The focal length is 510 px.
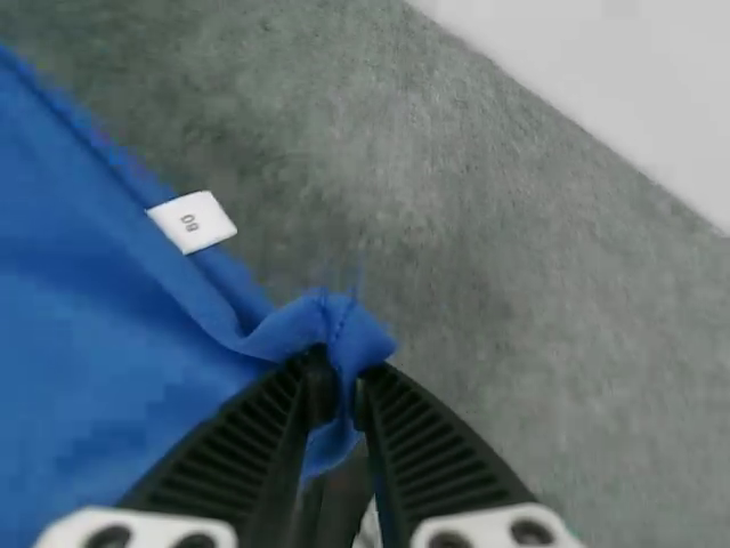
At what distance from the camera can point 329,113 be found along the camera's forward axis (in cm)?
31.1

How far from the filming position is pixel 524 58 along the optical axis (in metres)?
0.367

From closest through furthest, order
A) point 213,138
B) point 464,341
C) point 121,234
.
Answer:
point 121,234, point 213,138, point 464,341

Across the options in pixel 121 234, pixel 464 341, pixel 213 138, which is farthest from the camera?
pixel 464 341

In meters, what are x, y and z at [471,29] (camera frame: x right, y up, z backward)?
(0.066, 0.169, -0.356)

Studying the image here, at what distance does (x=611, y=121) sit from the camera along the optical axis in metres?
0.389

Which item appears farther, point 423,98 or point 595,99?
point 595,99

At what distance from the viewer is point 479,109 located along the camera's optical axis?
35.5 cm

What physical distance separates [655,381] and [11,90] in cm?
43.7

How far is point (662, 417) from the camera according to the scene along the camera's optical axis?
0.381 m

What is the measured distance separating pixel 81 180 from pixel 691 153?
16.25 inches

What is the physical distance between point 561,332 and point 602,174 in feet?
0.429

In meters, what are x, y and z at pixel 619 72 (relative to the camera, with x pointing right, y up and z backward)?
(0.170, 0.141, -0.361)

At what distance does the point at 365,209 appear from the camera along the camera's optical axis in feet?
1.023

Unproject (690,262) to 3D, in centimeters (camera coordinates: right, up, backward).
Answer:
(25.5, 1.0, -41.9)

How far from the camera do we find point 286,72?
0.998 ft

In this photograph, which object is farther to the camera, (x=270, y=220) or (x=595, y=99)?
(x=595, y=99)

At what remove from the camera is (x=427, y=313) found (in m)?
0.318

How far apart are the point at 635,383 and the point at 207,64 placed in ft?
1.162

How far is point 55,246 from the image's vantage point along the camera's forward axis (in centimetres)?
22.4

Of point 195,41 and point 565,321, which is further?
point 565,321

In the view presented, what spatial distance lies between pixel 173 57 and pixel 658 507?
431 mm

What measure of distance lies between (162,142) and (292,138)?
0.070 m
